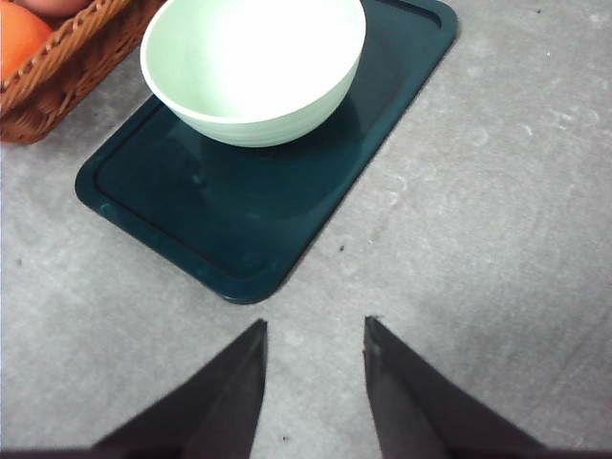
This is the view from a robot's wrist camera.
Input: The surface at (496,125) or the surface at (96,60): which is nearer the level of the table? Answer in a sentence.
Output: The surface at (496,125) is lower.
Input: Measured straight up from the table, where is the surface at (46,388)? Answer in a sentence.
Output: It's 0.0in up.
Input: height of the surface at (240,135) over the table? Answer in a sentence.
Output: It's 1.9in up.
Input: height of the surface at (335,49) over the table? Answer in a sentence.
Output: It's 1.4in up.
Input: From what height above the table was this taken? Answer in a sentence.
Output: It's 9.4in up.
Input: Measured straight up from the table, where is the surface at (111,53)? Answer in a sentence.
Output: It's 0.7in up.
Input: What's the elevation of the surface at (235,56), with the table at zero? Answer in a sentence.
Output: It's 0.8in up.
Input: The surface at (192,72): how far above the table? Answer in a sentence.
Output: It's 1.3in up.
